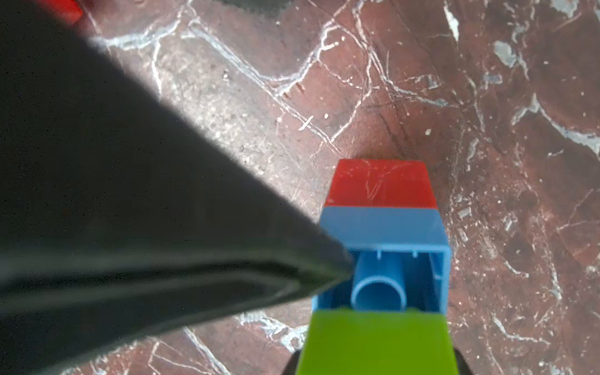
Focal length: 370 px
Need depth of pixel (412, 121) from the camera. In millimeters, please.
Roughly 170 millimeters.

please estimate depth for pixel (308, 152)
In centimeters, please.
It's 18.6 centimeters away.

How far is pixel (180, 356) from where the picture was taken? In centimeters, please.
Its depth is about 24.3 centimeters.

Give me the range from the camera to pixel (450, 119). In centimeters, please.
Maybe 16.7 centimeters.

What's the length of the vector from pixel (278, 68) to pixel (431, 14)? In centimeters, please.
The distance is about 7.3 centimeters.

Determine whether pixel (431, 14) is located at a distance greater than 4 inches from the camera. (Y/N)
Y

